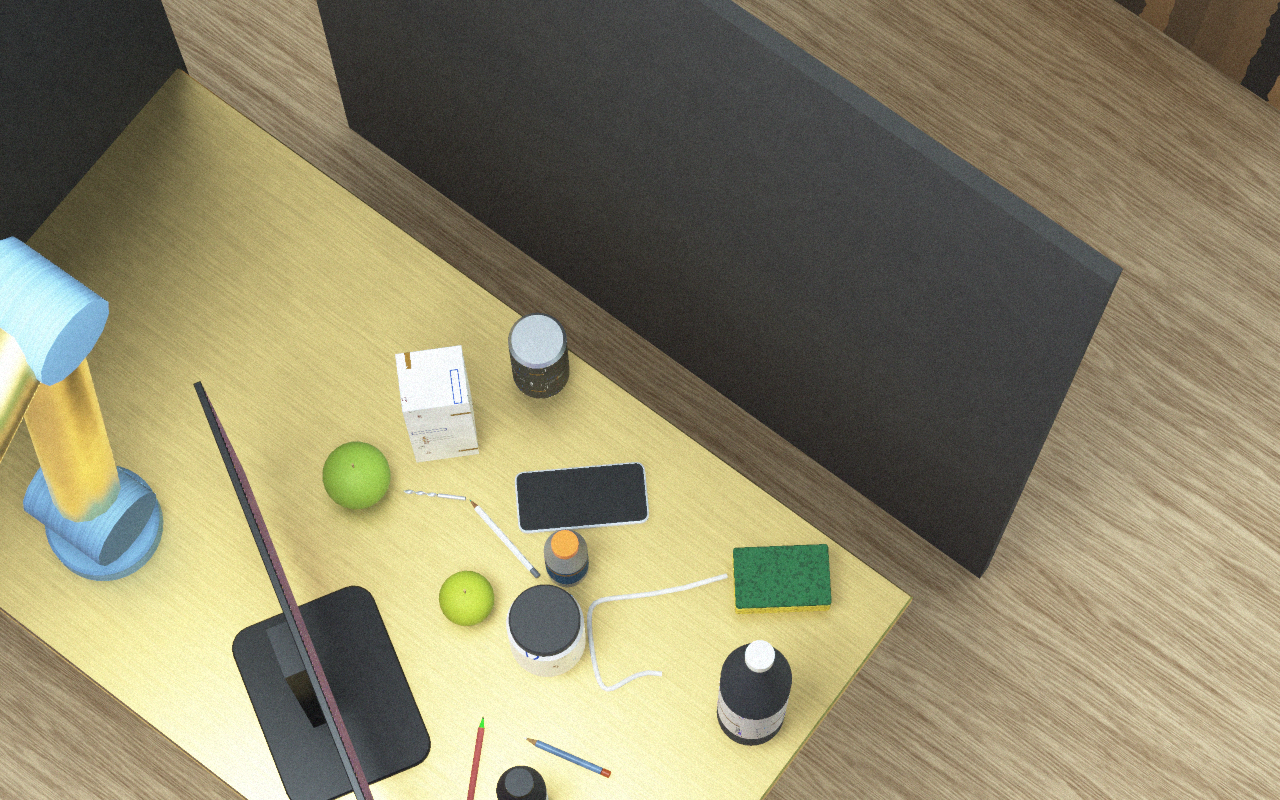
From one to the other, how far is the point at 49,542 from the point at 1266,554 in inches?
66.63

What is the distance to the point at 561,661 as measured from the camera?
321.5 cm

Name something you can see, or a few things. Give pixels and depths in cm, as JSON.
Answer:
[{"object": "pen", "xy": [570, 757], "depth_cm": 324.6}, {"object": "bottle", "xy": [753, 693], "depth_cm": 305.2}]

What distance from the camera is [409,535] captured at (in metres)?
3.331

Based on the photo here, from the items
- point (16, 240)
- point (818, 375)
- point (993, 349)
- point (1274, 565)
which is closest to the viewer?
point (16, 240)

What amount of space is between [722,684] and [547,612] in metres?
0.226

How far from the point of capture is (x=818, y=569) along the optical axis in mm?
3282

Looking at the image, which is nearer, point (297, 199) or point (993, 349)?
point (993, 349)

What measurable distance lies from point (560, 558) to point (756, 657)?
1.093ft

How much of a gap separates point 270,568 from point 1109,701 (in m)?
1.483

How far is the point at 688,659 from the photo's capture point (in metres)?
3.287

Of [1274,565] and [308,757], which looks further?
[1274,565]

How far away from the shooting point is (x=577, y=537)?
10.636 ft

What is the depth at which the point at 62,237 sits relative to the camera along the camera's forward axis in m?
3.440

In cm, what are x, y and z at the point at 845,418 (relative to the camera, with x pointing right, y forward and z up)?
(26.8, 380.5, -2.4)

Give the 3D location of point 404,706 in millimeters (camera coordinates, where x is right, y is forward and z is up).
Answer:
(-263, 3262, -342)

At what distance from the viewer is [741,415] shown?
13.401 ft

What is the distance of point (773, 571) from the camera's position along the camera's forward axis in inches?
129.19
